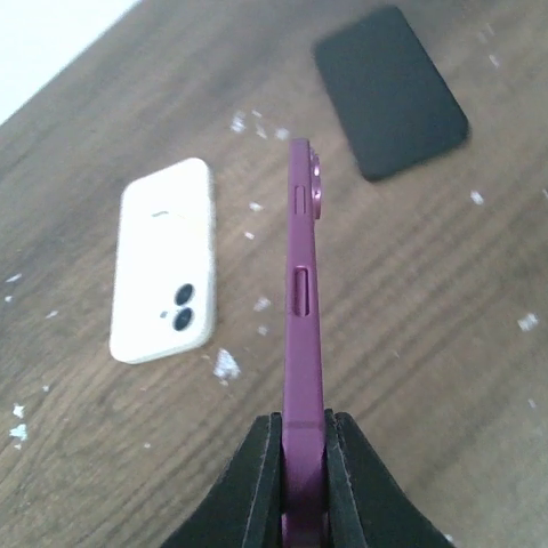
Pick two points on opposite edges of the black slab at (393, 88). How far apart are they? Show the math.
Physical size ≈ 7.1 cm
Edges: (337, 114), (436, 70)
Size in pixels = √((436 − 337)² + (114 − 70)²) = 108 px
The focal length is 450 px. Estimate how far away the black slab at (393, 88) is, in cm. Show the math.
Depth = focal length × physical size ÷ size in pixels = 450 × 7.1 ÷ 108 = 29.6 cm
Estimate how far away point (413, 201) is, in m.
0.269
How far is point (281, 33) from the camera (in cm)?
38.7
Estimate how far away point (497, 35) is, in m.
0.298
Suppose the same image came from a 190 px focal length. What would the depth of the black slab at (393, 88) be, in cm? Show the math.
Depth = focal length × physical size ÷ size in pixels = 190 × 7.1 ÷ 108 = 12.5 cm
